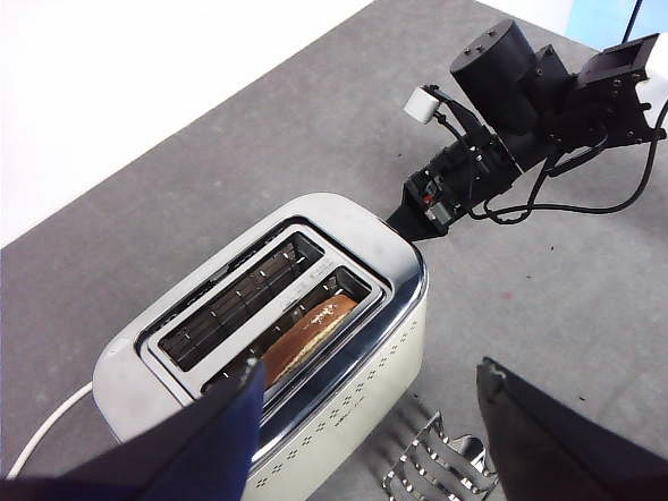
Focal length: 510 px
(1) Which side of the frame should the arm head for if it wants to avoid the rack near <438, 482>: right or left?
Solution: left
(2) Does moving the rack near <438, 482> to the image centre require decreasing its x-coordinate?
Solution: yes
